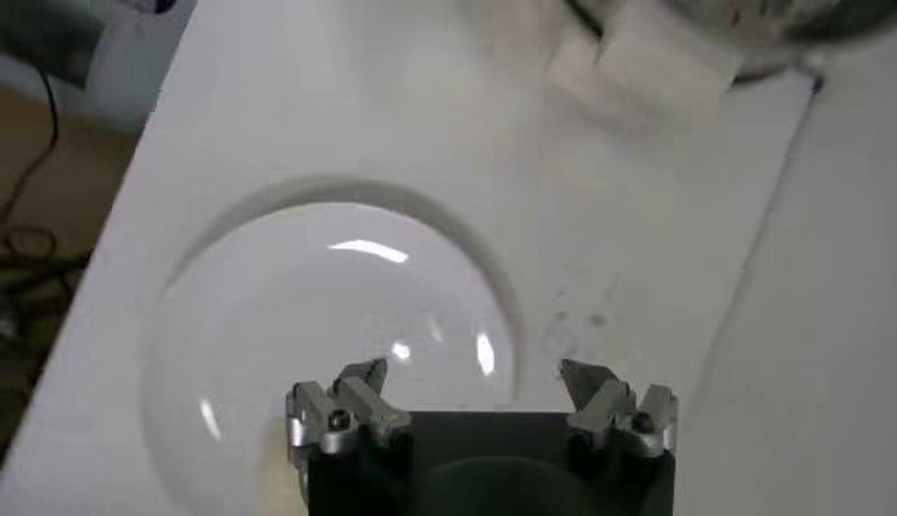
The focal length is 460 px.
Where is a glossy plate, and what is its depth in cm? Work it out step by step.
Position in the image: (334, 285)
Edge pixels: (145, 430), (474, 263)
Span in pixels = √((474 - 145)² + (430 - 263)²) = 369 px
Physical span ≈ 30.6 cm
Depth = focal length × physical span / span in pixels = 460 × 30.6 / 369 = 38.1 cm
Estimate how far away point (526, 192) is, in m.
0.45
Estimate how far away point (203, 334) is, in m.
0.39
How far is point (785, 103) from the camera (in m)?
0.51
